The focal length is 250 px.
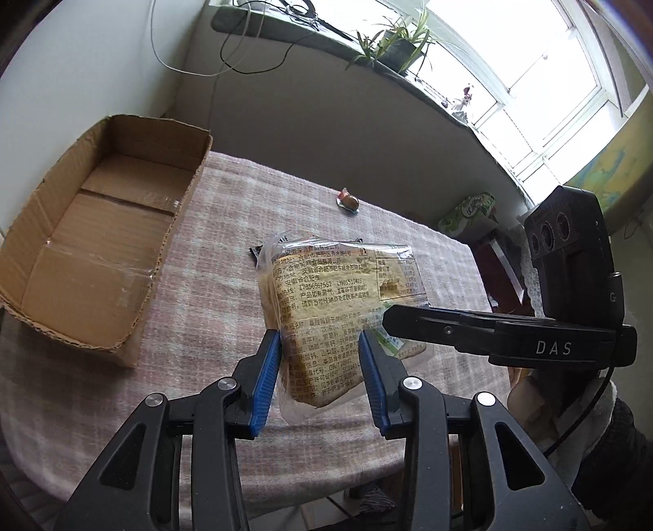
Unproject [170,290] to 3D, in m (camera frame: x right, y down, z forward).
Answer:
(-0.144, 0.018, 0.208)

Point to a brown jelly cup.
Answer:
(349, 201)

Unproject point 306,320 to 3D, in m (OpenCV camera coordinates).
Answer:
(-0.007, 0.023, 0.115)

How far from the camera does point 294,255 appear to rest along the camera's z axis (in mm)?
123

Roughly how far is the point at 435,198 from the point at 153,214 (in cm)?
98.9

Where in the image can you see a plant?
(400,41)

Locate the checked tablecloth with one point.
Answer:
(229, 213)

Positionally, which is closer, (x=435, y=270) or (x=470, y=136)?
(x=435, y=270)

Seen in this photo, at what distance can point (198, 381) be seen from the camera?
0.181 metres

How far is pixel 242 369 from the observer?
0.086 metres

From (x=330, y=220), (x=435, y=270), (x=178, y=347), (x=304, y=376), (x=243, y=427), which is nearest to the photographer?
(x=243, y=427)

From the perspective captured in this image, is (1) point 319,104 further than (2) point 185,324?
Yes

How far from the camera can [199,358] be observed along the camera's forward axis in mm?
192

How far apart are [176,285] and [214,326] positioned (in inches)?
2.23

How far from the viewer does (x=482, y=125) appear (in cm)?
129.0

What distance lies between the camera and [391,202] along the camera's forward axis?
3.102 feet

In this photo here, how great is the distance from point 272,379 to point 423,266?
389mm

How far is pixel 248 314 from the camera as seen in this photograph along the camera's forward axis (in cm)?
23.8

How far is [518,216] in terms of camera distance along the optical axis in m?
0.970

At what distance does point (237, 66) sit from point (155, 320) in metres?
0.635
